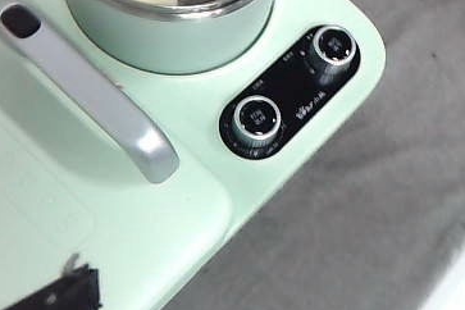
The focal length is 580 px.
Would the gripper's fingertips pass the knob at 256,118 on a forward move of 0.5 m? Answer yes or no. yes
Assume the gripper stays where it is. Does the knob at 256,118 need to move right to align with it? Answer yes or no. yes
